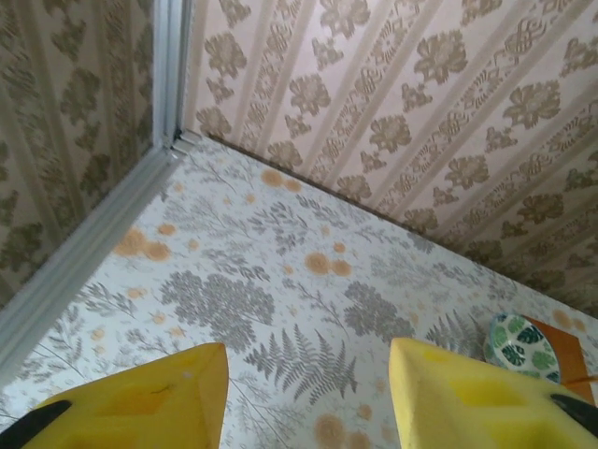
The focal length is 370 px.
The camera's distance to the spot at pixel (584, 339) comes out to 68 centimeters.
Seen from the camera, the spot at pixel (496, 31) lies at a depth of 44 centimeters.
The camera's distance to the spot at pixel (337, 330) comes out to 53 centimeters.
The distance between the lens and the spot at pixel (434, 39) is 46 centimeters.
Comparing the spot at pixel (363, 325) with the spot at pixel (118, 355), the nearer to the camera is the spot at pixel (118, 355).
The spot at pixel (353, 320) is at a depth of 55 centimeters.
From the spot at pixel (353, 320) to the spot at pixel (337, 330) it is 3 centimeters.
